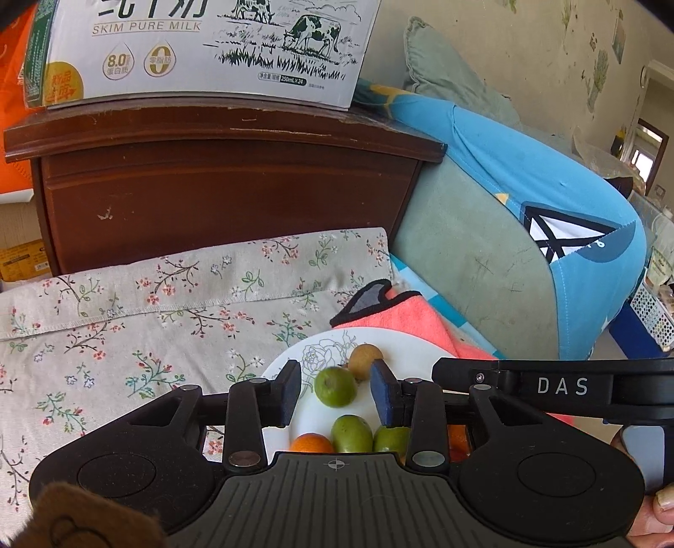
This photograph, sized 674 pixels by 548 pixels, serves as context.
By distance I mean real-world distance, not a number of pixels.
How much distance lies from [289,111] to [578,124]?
1843mm

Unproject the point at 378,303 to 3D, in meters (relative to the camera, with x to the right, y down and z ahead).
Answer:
(0.037, 0.011, 0.286)

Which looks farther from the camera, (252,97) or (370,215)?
(370,215)

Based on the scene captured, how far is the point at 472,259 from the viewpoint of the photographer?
0.372 metres

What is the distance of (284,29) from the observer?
233 mm

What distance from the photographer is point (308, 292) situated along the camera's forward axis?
0.339 meters

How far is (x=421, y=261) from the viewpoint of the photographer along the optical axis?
1.450ft

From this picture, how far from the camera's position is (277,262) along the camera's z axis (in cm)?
31.2

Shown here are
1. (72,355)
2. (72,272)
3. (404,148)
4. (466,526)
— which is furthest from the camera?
(404,148)

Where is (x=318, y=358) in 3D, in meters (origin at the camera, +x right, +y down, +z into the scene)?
(-0.015, 0.053, 0.244)

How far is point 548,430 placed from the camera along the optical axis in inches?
2.40

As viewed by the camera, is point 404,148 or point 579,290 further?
point 404,148

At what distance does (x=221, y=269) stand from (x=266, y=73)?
8.04 inches

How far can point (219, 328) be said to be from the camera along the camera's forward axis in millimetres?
260

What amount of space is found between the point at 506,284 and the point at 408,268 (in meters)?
0.139

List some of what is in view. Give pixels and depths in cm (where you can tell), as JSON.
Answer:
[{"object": "bright blue cover", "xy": [543, 177], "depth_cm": 27.3}, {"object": "grey-green padded backrest", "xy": [472, 269], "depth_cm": 37.4}, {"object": "white milk case", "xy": [201, 46], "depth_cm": 20.4}, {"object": "pale wall", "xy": [543, 54]}, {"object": "green fruit", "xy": [336, 387], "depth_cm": 21.0}, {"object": "tan round fruit", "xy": [365, 360]}]

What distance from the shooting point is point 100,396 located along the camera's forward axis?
0.171m

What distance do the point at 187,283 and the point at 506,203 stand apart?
34.7 cm
